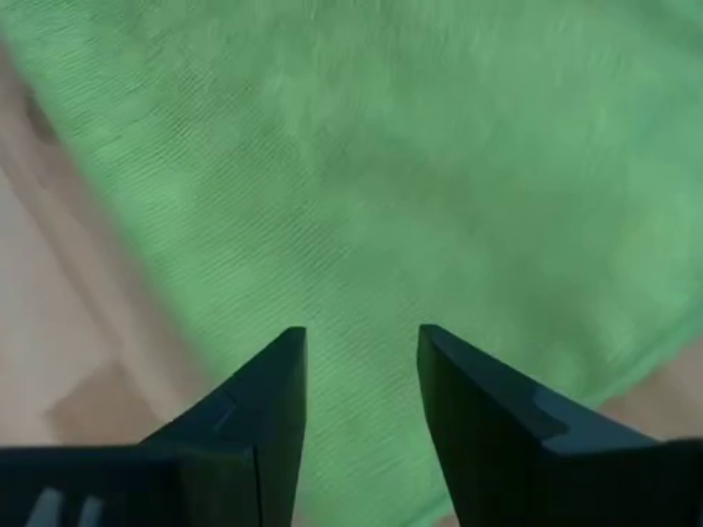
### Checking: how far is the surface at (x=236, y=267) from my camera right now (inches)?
6.6 inches

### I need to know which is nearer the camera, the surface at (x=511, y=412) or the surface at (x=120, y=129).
the surface at (x=511, y=412)

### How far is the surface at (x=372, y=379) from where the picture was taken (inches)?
6.1 inches

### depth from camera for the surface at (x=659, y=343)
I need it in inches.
5.6 inches

